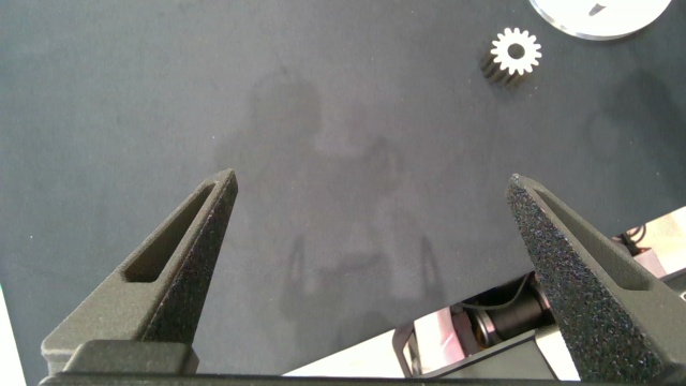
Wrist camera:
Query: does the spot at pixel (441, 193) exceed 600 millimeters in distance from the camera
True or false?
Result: false
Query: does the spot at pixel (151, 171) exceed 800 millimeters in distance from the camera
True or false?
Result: false
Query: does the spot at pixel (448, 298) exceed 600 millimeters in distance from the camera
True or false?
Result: false
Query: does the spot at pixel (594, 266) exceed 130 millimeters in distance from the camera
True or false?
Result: false
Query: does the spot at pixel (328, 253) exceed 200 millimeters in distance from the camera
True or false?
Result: true
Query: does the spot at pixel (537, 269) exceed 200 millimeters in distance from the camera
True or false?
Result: false
